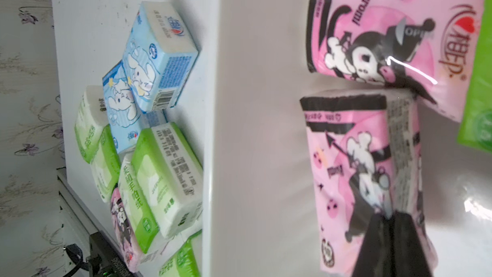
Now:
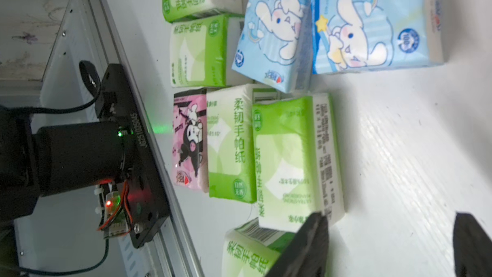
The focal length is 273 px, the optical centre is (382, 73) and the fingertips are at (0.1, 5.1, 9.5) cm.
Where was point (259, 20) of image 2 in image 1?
[112, 109]
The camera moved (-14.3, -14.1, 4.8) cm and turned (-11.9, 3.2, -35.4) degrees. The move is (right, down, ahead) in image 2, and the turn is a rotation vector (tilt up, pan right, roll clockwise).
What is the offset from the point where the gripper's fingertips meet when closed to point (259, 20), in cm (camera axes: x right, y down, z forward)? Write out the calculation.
Same point in image 1: (112, 109)
Lens distortion: small
With the camera's turn undone = (112, 109) rotated by (11.9, -3.2, 35.4) degrees = (114, -132)
Parallax in y = -132 - 20 = -152 px
Pixels from centre = -132 - 73 = -205 px
Depth = (focal length * move down - pixels from centre * move ahead) / parallax = (273 * (-14.1) - (-205) * 4.8) / (-152) = (-3849.3 - (-984)) / (-152) = -2865.3 / (-152) = 18.9 cm
Right of the camera: about -8.5 cm
Down from the camera: about -3.4 cm
Offset = (right, down, depth) - fingertips = (-8.5, -3.4, 18.9) - (0.1, 5.1, 9.5) = (-8.6, -8.5, 9.4) cm
Between the fingers? no
